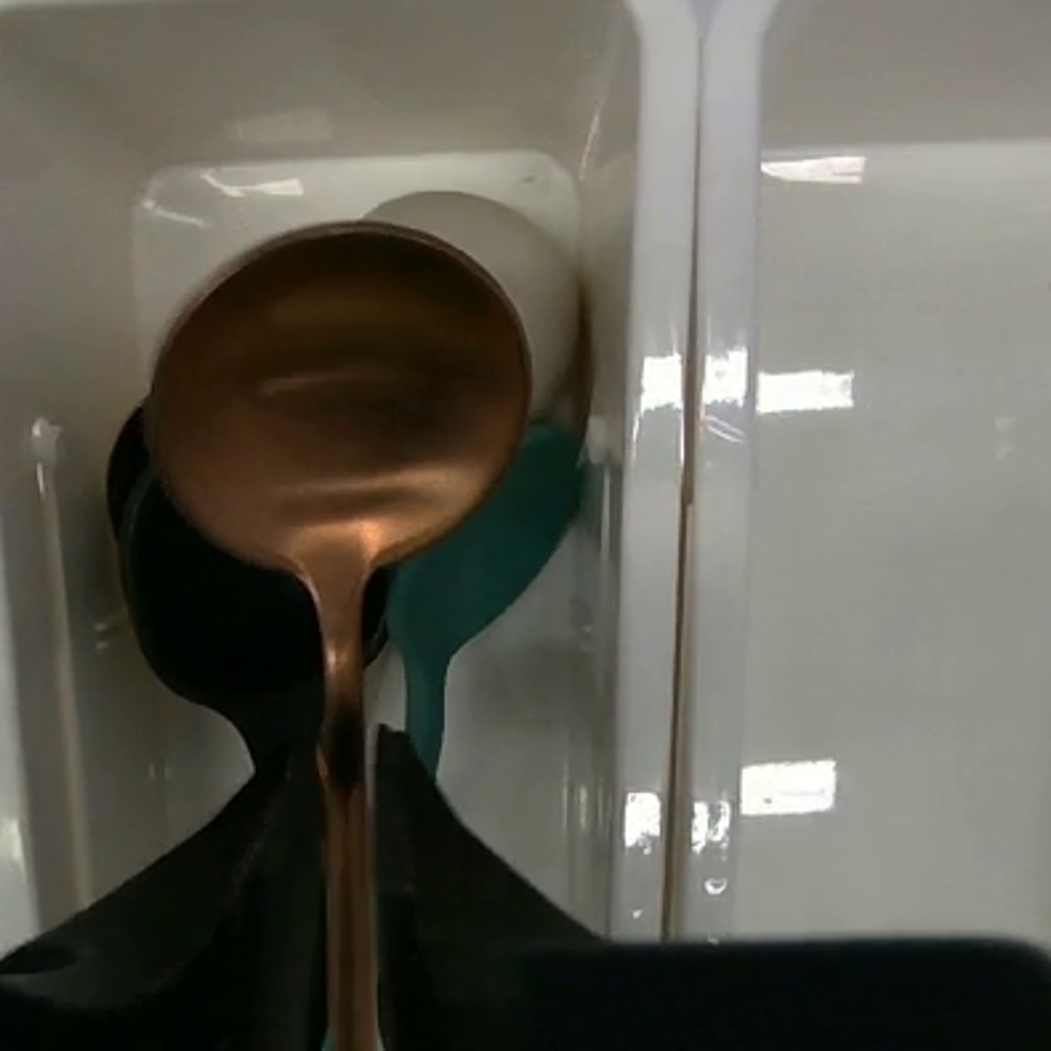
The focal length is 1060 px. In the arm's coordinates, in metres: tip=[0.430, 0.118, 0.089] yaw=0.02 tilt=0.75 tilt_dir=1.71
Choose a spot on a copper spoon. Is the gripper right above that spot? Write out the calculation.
Copper spoon: pixel (344, 379)
Spot straight below the gripper: (346, 755)
Error right in the image ≈ 0.003 m
Error up in the image ≈ 0.050 m
Image right, in the arm's axes = (cos(yaw), sin(yaw)) = (cos(0.02), sin(0.02)) = (1.000, 0.020)
Image up, in the arm's axes = (-sin(yaw), cos(yaw)) = (-0.020, 1.000)
Move = error right · image right + error up · image up = 0.003 · (1.000, 0.020) + 0.050 · (-0.020, 1.000) = (0.002, 0.050) m
Goal = tip + move = (0.430, 0.118) + (0.002, 0.050) = (0.432, 0.168) m
Distance to move = √(0.002² + 0.050²) = 0.050 m
Lined up (within 0.02 m)? 0.050 ≥ 0.02, so no
